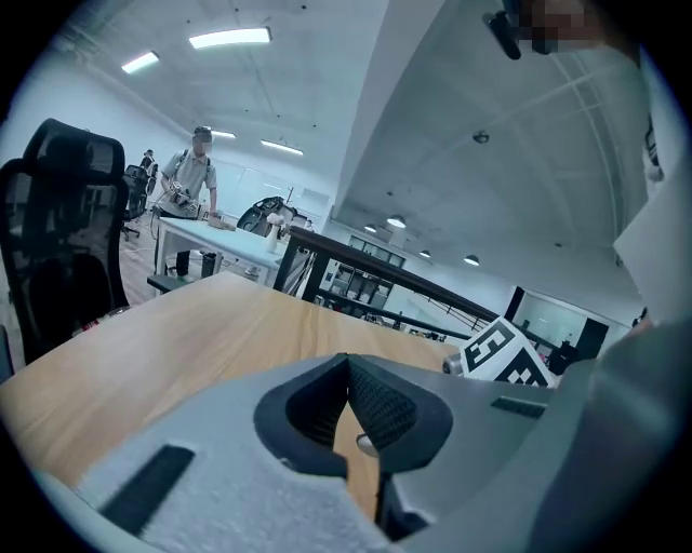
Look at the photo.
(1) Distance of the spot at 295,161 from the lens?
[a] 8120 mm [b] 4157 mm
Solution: [b]
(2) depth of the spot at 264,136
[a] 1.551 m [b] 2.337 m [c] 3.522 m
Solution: [c]
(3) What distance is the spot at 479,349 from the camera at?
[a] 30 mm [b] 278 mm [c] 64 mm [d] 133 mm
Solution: [d]
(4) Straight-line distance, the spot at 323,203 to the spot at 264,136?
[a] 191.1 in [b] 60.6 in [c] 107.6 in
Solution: [c]
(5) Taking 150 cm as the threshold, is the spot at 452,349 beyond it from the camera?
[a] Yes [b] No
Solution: [b]
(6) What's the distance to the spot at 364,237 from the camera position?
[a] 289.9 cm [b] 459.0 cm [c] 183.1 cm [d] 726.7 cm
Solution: [d]
